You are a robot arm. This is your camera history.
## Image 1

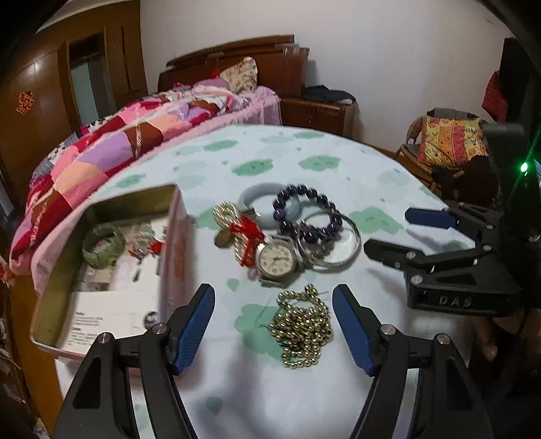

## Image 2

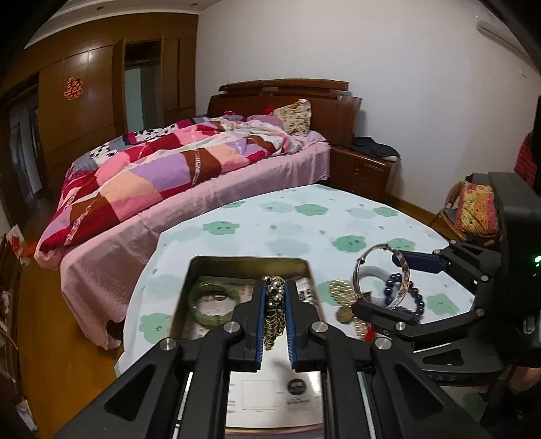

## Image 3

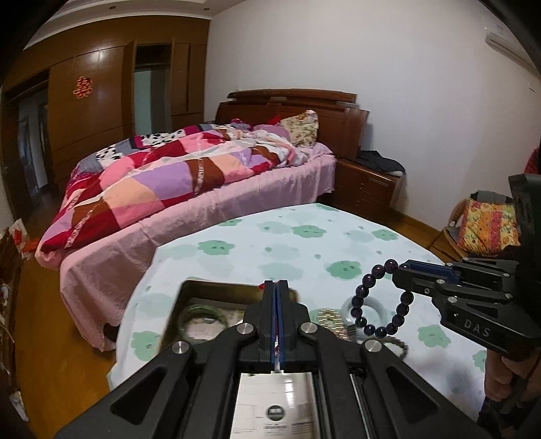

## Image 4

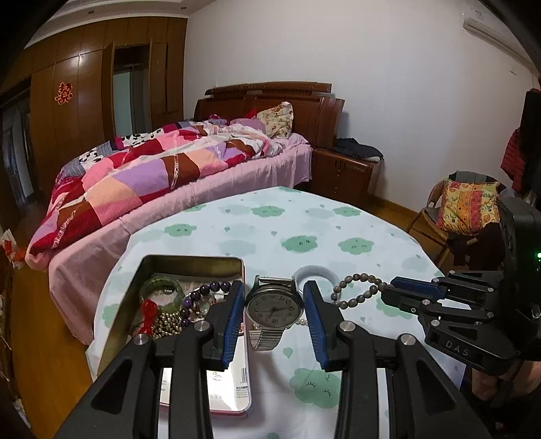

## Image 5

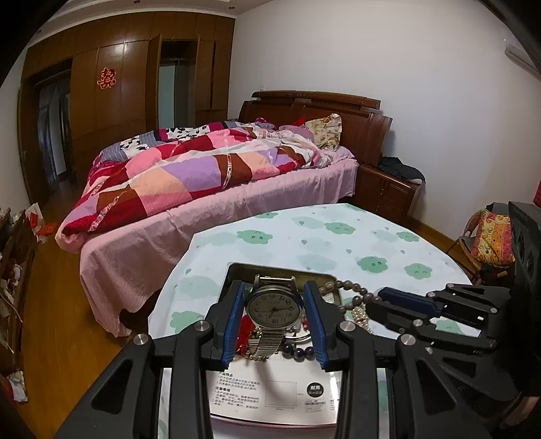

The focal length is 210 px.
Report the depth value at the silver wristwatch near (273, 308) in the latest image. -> 0.11 m.
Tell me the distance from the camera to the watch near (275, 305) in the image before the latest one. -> 0.11 m.
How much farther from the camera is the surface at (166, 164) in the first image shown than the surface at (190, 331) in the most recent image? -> 0.27 m.
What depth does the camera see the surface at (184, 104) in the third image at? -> 2.63 m.
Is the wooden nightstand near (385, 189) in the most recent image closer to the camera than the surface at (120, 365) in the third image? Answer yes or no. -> No.
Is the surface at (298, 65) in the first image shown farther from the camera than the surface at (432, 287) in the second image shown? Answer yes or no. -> Yes.
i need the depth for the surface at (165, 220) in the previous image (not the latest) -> 0.40 m.
